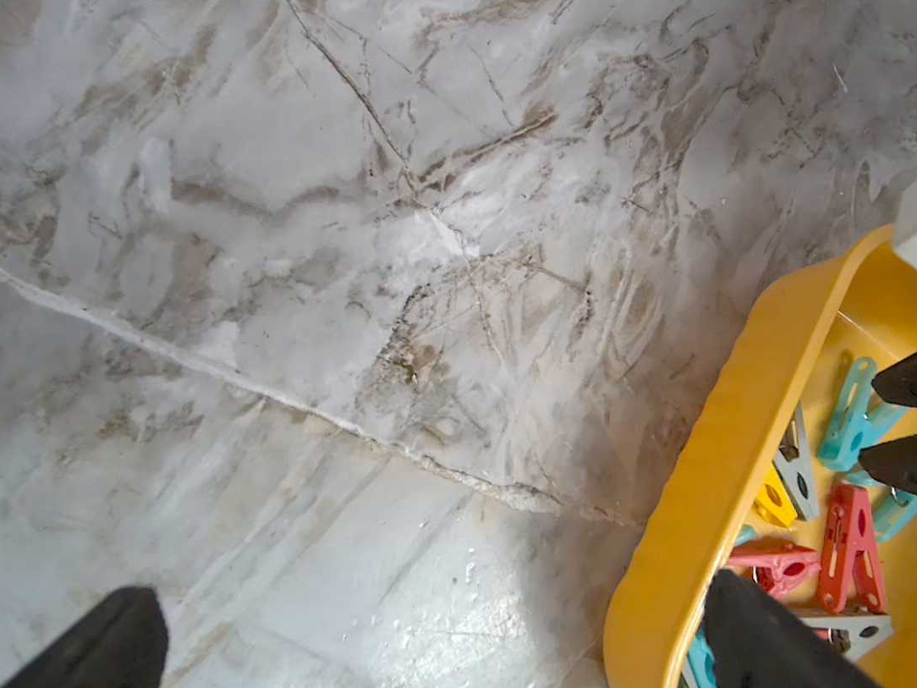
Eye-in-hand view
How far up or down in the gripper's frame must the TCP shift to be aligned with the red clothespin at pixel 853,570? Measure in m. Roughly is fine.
Down: 0.16 meters

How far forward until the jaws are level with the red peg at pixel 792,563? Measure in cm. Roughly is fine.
12 centimeters

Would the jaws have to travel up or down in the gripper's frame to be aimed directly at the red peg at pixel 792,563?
Down

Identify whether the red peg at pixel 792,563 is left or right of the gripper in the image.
Right

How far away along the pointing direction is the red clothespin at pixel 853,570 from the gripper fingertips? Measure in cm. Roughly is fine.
13 centimeters

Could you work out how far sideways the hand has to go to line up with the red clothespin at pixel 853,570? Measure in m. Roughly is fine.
Right: 0.21 meters

